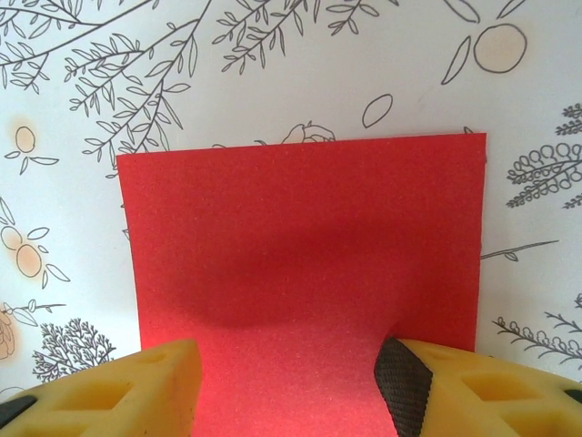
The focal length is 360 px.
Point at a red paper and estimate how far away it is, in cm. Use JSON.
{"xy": [282, 255], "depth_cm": 9.1}
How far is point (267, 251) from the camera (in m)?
0.09
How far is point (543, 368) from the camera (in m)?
0.08
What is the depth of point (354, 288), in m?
0.09
